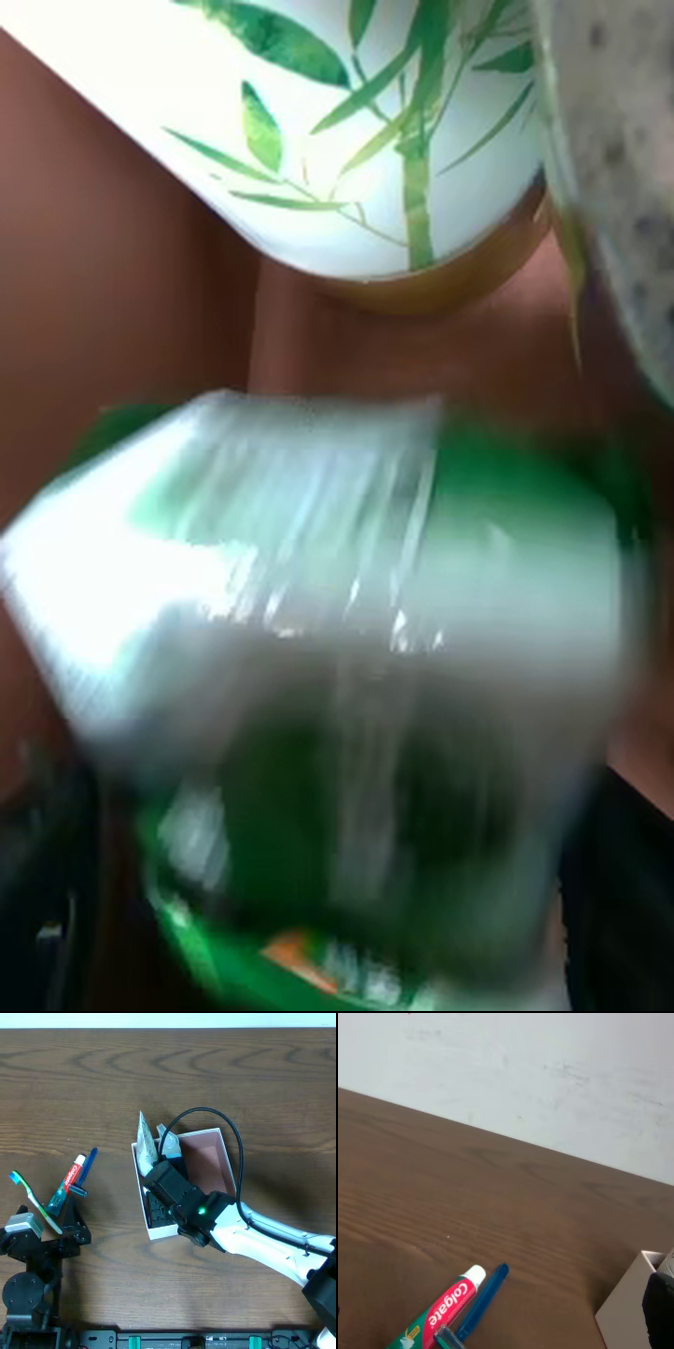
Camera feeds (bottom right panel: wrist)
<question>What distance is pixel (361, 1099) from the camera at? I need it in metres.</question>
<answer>0.580 m.</answer>
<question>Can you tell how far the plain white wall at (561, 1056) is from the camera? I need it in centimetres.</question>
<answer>54.8 cm.</answer>
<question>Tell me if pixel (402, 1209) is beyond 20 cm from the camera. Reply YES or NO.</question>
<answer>YES.</answer>
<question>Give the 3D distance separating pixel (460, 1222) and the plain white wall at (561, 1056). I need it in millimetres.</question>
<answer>339 mm.</answer>
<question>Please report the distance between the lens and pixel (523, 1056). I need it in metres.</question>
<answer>0.550 m.</answer>
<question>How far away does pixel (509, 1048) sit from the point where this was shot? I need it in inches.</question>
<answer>21.4 in.</answer>
